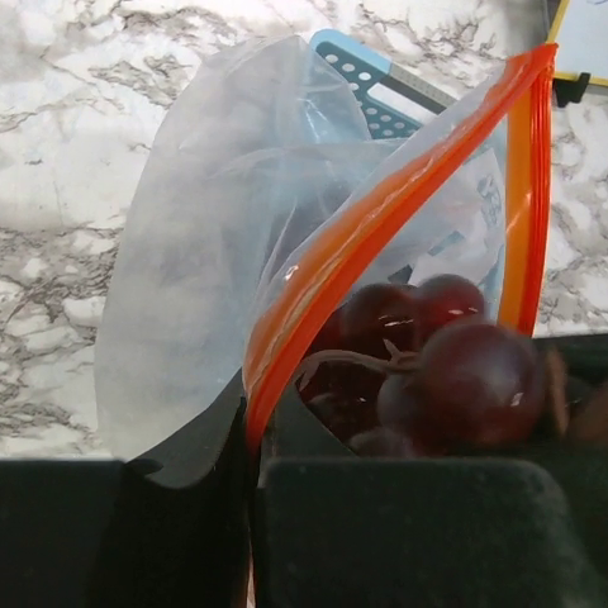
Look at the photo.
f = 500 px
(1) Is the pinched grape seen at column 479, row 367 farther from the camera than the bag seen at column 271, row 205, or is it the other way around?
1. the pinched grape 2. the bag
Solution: 2. the bag
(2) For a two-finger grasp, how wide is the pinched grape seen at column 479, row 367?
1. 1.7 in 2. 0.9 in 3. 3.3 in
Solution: 2. 0.9 in
